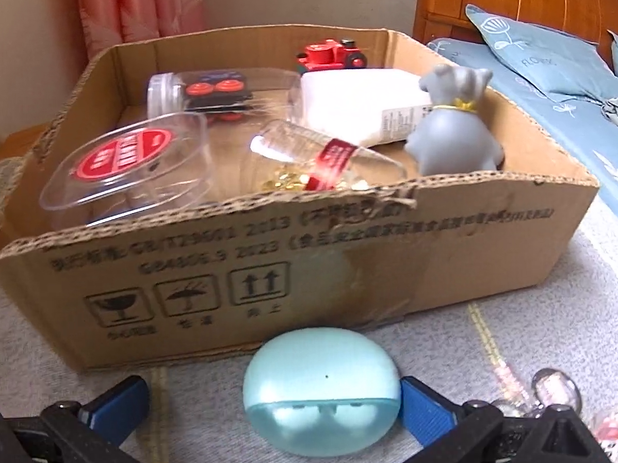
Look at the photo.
Does the right half of the photo contain more or less of the grey figurine than the left half?
Answer:
more
Measuring each object's horizontal distance from the right edge of the image, which is closer, the grey figurine or the red toy train?
Answer:
the grey figurine
